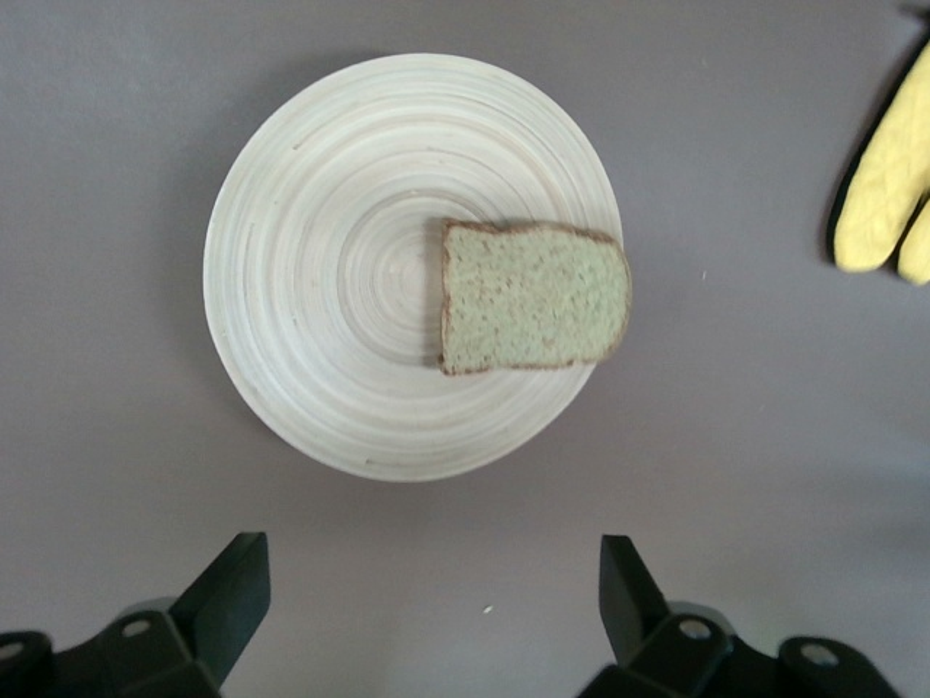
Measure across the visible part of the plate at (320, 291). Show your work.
Actual span ≈ 30.0 cm
Opposite edges: (361, 475), (453, 56)
Span in pixels = √((453 − 361)² + (475 − 56)²) = 429 px
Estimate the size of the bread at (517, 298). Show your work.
Actual span ≈ 14.4 cm
Opposite edges: (442, 298), (631, 298)
Span in pixels = 631 − 442 = 189 px
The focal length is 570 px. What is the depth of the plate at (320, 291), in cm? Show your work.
Depth = focal length × actual span ÷ span in pixels = 570 × 30.0 ÷ 429 = 39.9 cm
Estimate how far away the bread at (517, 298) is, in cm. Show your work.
Depth = focal length × actual span ÷ span in pixels = 570 × 14.4 ÷ 189 = 43.4 cm
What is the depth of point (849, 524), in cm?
74.3
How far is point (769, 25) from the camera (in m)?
0.461
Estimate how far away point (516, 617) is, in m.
0.594
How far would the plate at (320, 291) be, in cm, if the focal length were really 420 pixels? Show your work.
Depth = focal length × actual span ÷ span in pixels = 420 × 30.0 ÷ 429 = 29.4 cm
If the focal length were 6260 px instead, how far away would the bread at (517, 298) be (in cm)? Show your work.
Depth = focal length × actual span ÷ span in pixels = 6260 × 14.4 ÷ 189 = 477.0 cm
